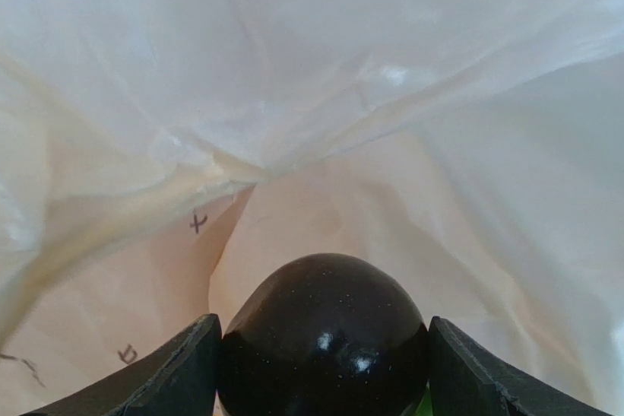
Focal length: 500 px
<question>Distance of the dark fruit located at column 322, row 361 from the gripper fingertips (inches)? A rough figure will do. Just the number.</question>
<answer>1</answer>
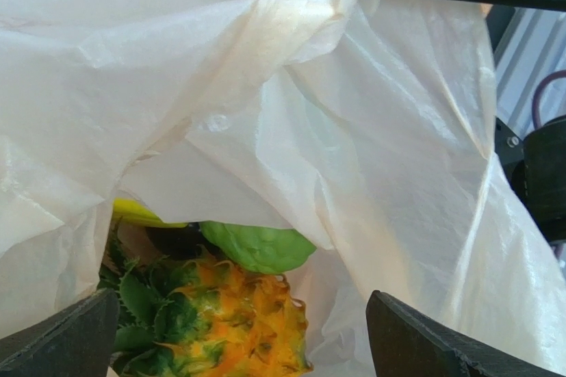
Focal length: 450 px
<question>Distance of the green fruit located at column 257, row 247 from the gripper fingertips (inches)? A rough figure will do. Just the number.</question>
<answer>3</answer>
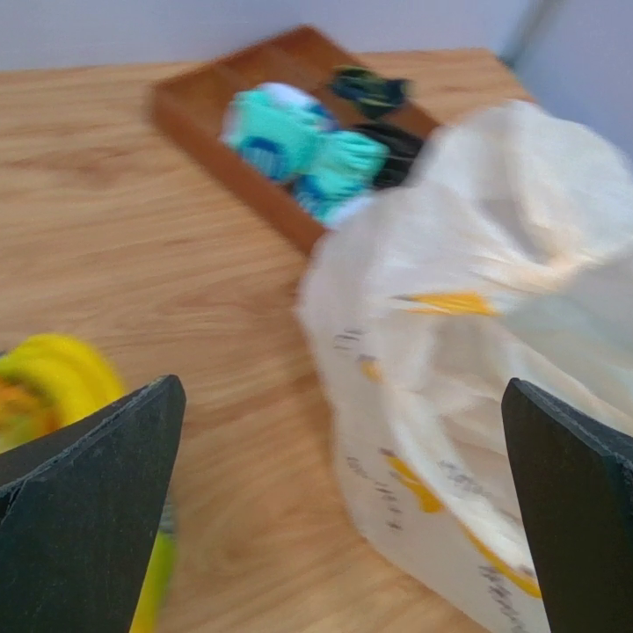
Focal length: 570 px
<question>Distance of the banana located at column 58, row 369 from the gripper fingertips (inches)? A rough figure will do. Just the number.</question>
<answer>11</answer>
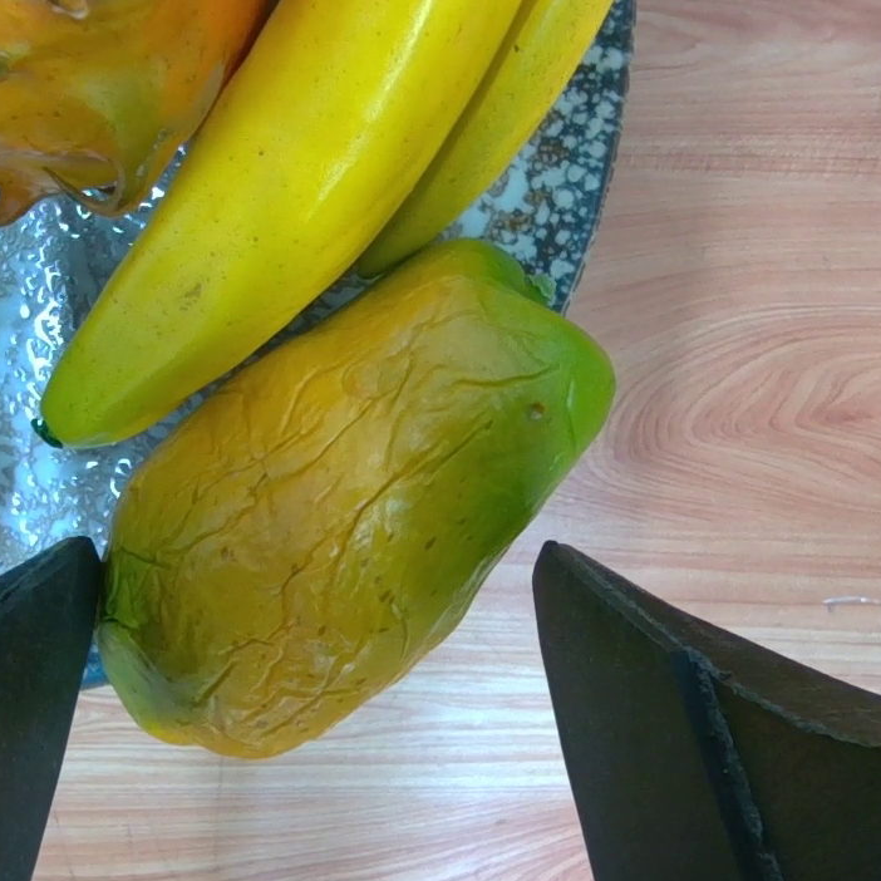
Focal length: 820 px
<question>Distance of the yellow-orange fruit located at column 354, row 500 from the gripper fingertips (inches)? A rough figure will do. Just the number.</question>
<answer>1</answer>
